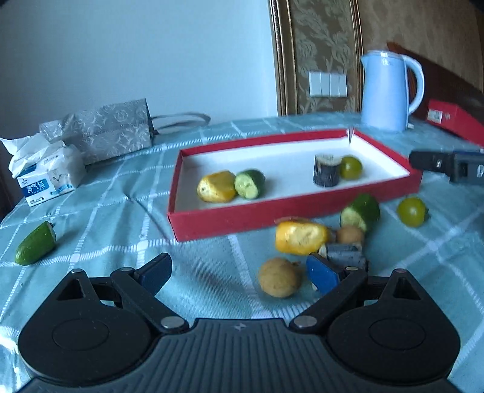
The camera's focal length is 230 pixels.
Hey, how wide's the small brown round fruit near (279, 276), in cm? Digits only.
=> 2.8
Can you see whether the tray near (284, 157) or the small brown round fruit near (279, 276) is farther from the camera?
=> tray
